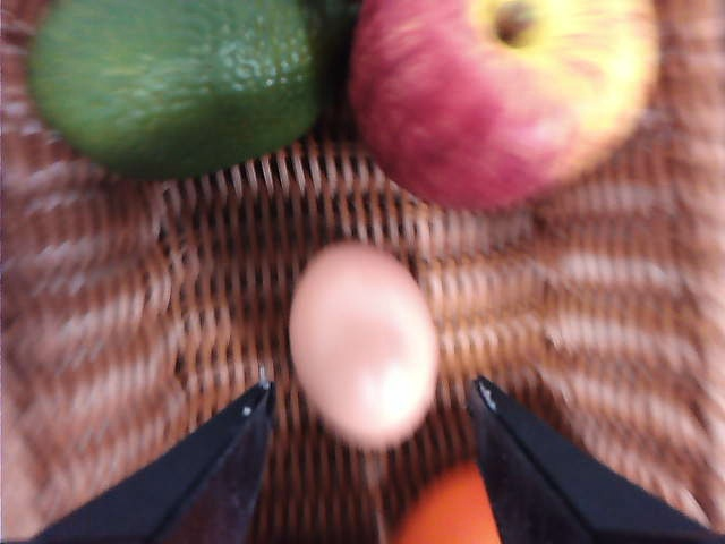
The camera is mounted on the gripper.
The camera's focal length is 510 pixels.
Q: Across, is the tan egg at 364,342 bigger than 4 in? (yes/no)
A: No
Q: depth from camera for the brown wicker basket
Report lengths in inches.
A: 6.6 in
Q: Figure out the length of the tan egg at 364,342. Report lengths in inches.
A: 2.4 in
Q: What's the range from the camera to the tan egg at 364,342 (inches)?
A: 5.6 in
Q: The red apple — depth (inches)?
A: 4.2 in
